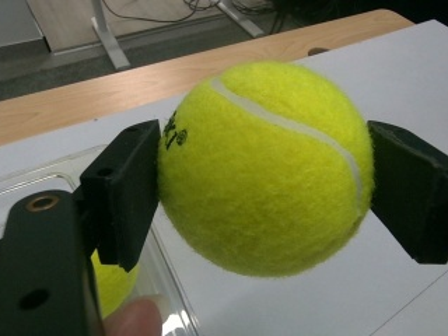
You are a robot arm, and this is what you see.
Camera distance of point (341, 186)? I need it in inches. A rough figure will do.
3 in
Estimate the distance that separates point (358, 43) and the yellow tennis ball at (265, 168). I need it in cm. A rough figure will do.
47 cm
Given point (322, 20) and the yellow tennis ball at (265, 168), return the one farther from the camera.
Point (322, 20)
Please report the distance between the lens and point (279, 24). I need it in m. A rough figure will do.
1.88 m
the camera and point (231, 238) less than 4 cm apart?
No
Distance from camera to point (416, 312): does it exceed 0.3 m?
No
